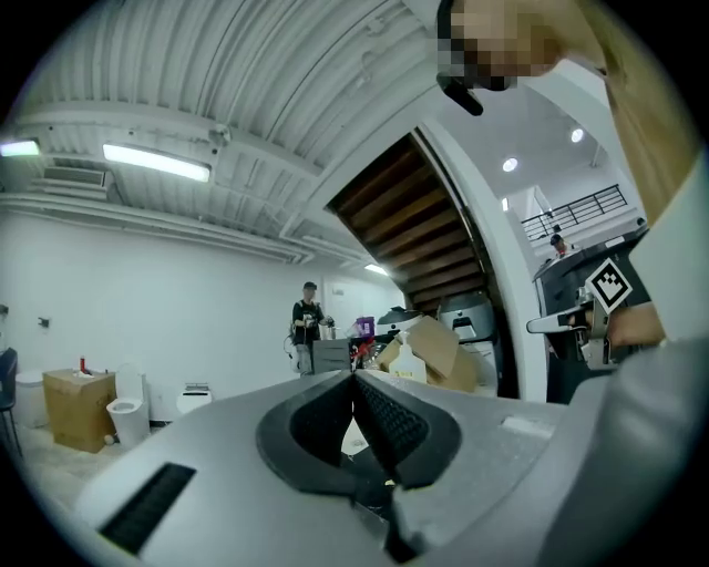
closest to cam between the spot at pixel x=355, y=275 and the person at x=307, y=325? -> The nearer one is the person at x=307, y=325.
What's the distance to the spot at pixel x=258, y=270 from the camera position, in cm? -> Around 253.5 cm.
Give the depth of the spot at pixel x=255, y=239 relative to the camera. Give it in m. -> I'd say 2.183 m.
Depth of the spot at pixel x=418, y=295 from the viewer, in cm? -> That's 288.2 cm.
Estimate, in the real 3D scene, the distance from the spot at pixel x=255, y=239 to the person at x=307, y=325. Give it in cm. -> It comes to 146.7 cm.
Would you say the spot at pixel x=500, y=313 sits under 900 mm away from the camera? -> No.
